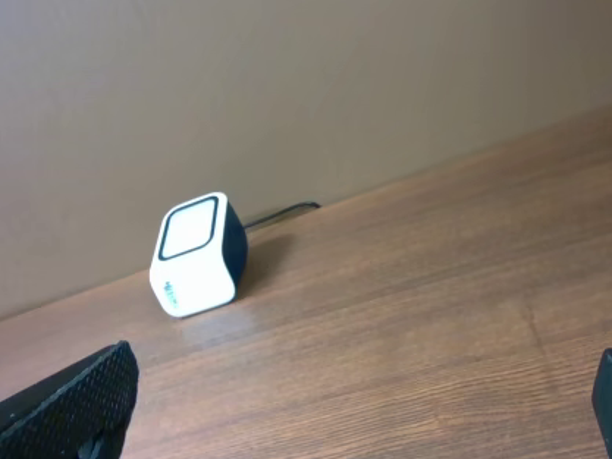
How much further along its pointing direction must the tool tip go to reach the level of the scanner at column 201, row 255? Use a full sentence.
Moving straight along its axis, the tool tip reaches the level of the scanner at column 201, row 255 after 356 millimetres.
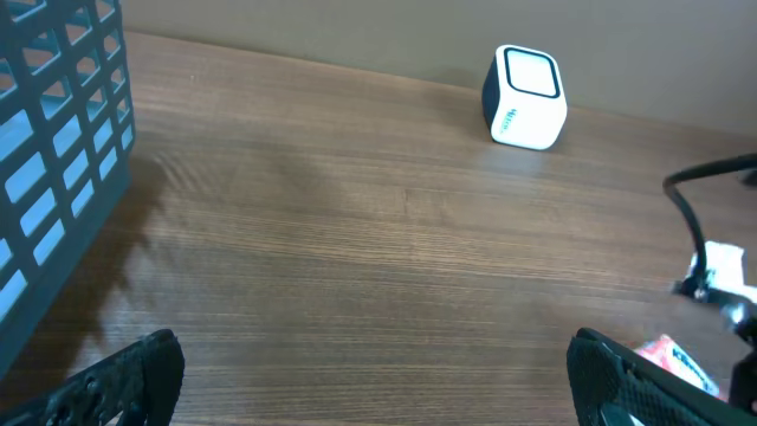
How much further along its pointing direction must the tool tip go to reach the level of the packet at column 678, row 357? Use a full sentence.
Moving straight along its axis, the tool tip reaches the level of the packet at column 678, row 357 after 119 millimetres.
